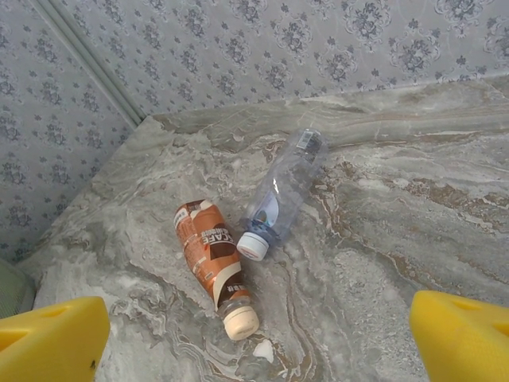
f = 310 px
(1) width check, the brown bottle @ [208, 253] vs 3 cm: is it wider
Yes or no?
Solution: Yes
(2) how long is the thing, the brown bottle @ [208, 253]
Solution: Estimated 16.6 cm.
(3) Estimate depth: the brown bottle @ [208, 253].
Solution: I'd estimate 32.7 cm.
